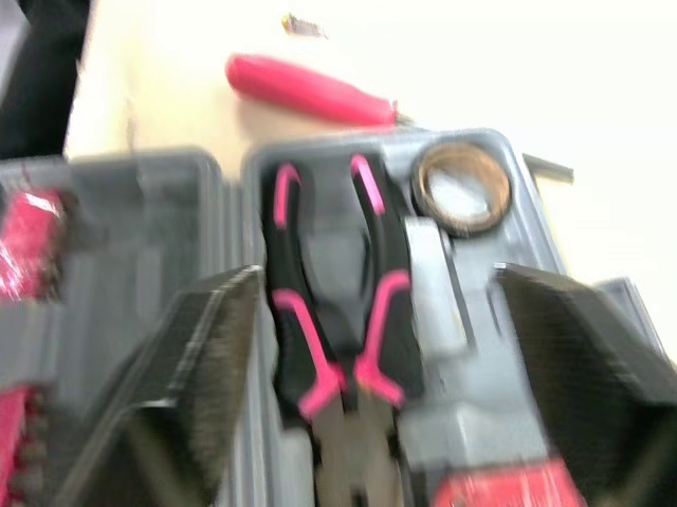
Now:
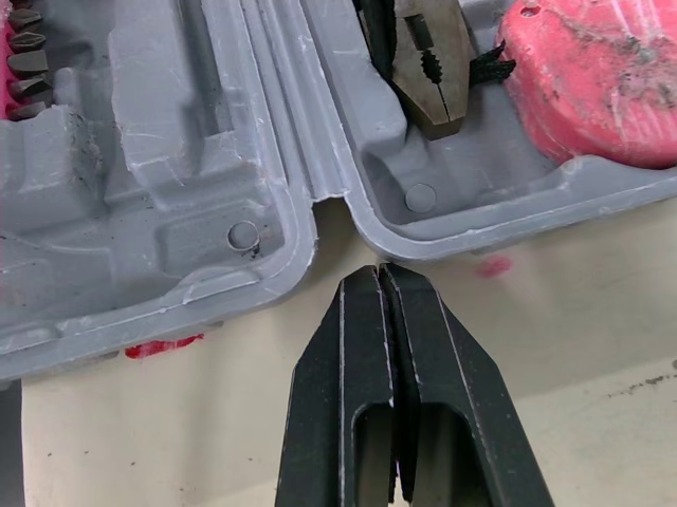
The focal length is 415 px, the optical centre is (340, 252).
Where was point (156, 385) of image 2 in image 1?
out of view
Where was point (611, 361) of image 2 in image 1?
out of view
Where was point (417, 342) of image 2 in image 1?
on the gripper
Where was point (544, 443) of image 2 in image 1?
out of view
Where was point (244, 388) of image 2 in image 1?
out of view
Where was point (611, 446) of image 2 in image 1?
out of view
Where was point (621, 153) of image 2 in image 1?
out of view
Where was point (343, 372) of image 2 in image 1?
on the gripper
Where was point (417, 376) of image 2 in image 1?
on the gripper
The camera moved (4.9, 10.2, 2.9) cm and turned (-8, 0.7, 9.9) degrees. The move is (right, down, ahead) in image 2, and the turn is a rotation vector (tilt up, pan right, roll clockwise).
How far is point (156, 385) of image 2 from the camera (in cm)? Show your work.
Match in image 1: out of view, so can't triangulate
Estimated depth ≈ 10.5 cm
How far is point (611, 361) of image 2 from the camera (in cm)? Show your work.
Match in image 1: out of view, so can't triangulate
Estimated depth ≈ 10.1 cm
